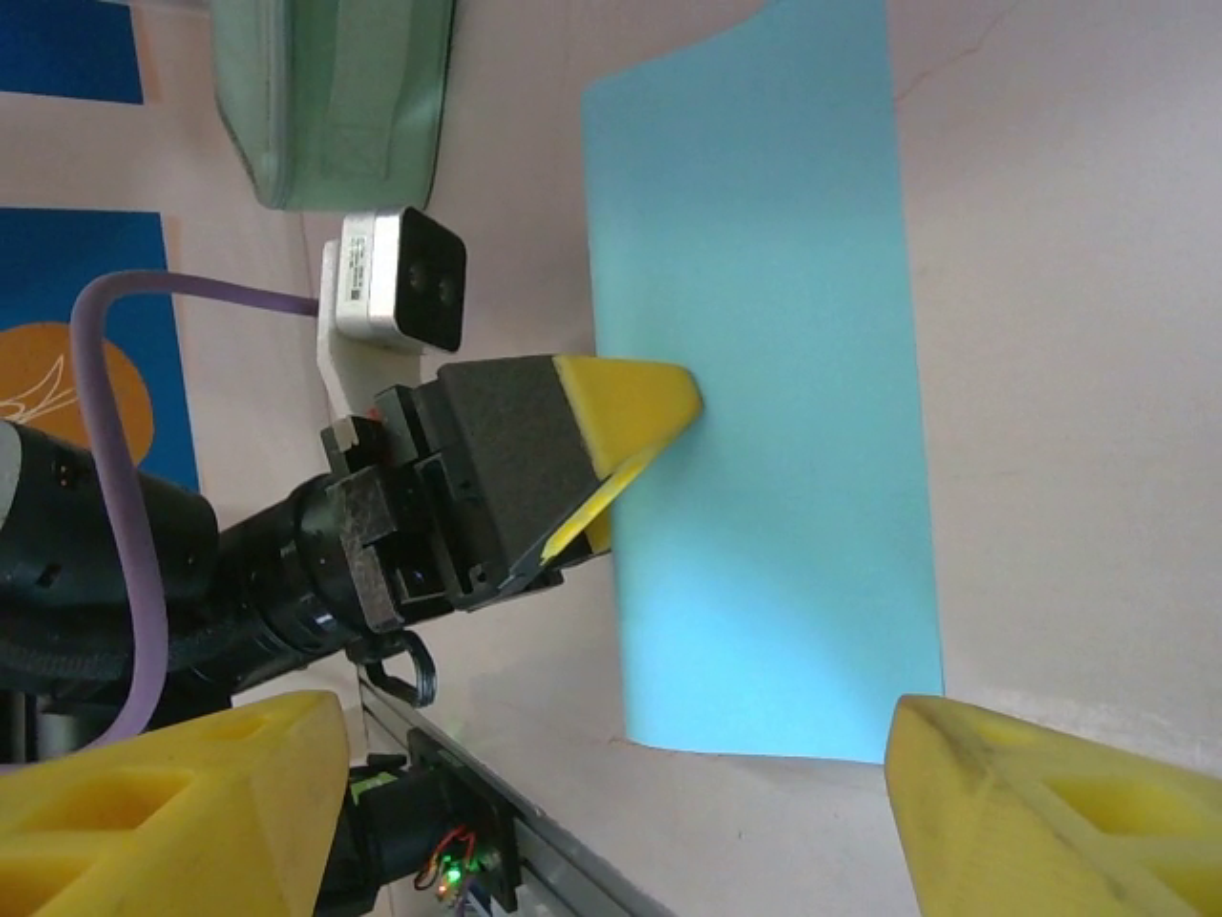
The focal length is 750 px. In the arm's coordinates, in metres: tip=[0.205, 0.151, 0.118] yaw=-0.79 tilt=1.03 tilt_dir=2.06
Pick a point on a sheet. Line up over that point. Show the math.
Sheet: at (764, 344)
Where the gripper would land: (1080, 565)
Gap right in the image ~ -0.088 m
Gap up in the image ~ 0.039 m
Image right, in the arm's axes = (cos(yaw), sin(yaw)) = (cos(-0.79), sin(-0.79)) = (0.704, -0.710)
Image up, in the arm's axes = (-sin(yaw), cos(yaw)) = (0.710, 0.704)
Move = gap right * image right + gap up * image up = -0.088 * (0.704, -0.710) + 0.039 * (0.710, 0.704) = (-0.034, 0.090) m
New position = tip + move = (0.205, 0.151) + (-0.034, 0.090) = (0.171, 0.241) m
Distance to move = sqrt((-0.034)**2 + 0.090**2) = 0.096 m
Lined up before moving (within 0.02 m)? 0.096 >= 0.02, so no
